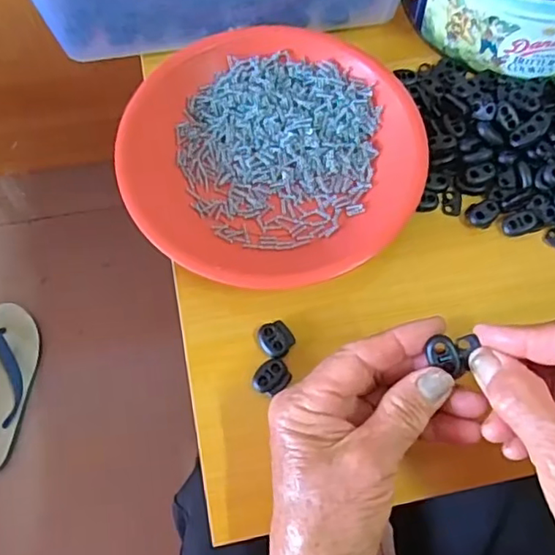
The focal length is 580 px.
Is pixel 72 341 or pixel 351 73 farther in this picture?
pixel 72 341

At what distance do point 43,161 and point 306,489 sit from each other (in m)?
0.78

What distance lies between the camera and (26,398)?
32.15 inches

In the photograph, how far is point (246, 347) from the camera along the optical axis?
1.159ft

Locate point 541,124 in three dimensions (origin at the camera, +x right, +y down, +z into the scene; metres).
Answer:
(0.175, -0.101, 0.387)

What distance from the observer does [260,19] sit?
1.379 feet

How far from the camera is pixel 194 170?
15.50 inches

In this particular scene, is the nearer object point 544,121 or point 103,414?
point 544,121

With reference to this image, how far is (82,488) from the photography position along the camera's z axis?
0.80 metres

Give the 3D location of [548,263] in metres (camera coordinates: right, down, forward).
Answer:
(0.174, -0.009, 0.375)

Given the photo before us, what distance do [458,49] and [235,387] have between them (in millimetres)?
287

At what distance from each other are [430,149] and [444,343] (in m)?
0.15

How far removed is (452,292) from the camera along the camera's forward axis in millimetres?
375

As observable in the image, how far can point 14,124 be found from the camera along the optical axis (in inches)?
33.22

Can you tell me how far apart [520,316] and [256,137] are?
20.8 centimetres

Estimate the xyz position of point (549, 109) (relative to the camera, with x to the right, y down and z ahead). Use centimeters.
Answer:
(18.6, -11.5, 39.8)

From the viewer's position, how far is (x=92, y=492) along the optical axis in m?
0.81

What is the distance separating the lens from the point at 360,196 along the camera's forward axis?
38.5 centimetres

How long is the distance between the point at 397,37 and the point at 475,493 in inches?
13.22

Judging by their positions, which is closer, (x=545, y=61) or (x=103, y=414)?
(x=545, y=61)

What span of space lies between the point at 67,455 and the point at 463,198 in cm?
66.3

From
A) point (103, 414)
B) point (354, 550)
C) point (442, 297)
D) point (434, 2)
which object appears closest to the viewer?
point (354, 550)

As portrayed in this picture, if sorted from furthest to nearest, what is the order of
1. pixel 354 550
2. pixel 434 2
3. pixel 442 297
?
pixel 434 2
pixel 442 297
pixel 354 550
